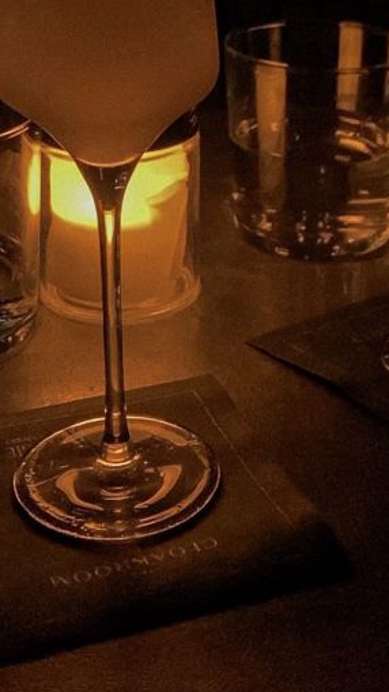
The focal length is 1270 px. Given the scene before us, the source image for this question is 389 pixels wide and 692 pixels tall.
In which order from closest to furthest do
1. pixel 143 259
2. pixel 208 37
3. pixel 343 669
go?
1. pixel 343 669
2. pixel 208 37
3. pixel 143 259

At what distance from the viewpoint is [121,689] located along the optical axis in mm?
519

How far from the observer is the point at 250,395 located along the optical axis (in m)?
0.72

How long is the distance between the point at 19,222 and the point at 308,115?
255 millimetres

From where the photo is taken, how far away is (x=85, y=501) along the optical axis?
0.63 meters

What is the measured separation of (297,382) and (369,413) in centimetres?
5

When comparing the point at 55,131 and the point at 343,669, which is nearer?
the point at 343,669

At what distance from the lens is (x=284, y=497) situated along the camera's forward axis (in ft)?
2.03

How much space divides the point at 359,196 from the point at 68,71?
349 mm

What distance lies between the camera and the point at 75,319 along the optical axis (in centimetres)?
82

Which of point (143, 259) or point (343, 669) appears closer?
point (343, 669)

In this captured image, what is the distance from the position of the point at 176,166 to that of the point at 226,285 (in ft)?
0.28

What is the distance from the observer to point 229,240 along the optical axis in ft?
2.99

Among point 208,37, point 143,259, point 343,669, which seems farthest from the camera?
point 143,259

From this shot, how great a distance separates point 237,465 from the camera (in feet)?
2.13

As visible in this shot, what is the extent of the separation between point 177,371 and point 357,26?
363 mm

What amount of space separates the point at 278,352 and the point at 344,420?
76 millimetres

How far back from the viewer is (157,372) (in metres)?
0.75

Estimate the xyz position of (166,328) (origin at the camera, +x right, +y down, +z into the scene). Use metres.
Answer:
(-0.02, -0.01, 0.80)

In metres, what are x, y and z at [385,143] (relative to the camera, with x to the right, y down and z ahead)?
(0.14, -0.15, 0.91)

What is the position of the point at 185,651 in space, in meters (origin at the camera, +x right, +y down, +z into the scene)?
(0.00, 0.12, 0.54)

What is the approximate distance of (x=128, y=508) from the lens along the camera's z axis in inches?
24.4

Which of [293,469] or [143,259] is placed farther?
[143,259]
